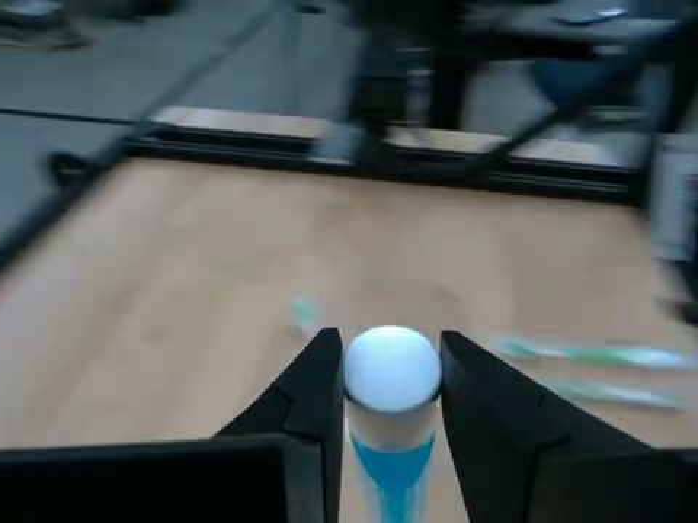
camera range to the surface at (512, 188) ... 643 millimetres
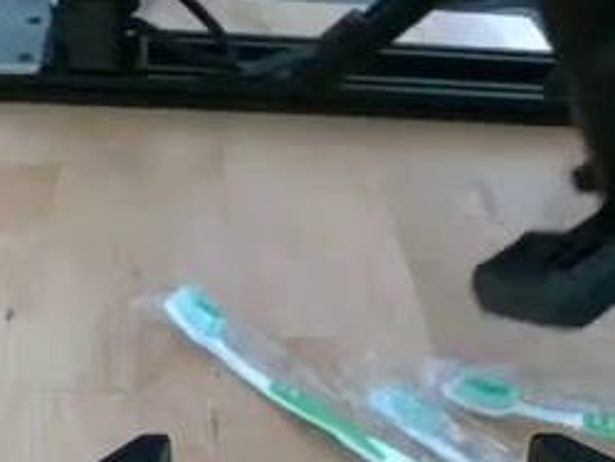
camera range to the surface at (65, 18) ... 501 millimetres
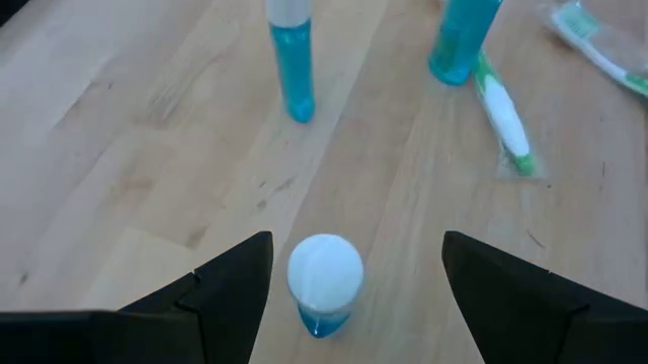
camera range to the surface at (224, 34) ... 259 millimetres
